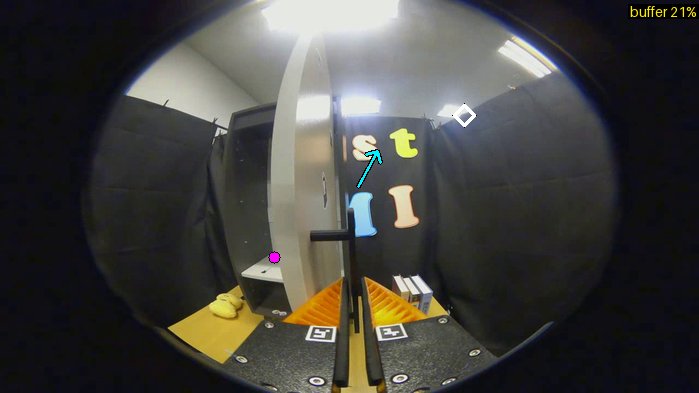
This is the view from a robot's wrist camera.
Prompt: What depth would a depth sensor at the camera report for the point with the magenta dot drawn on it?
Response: Estimated at 68.4 cm.

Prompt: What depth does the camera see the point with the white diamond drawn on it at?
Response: Roughly 86.6 cm.

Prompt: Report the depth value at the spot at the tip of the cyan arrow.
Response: Depth: 127.1 cm.

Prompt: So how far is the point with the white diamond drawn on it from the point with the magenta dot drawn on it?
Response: Straight line: 141.6 cm.

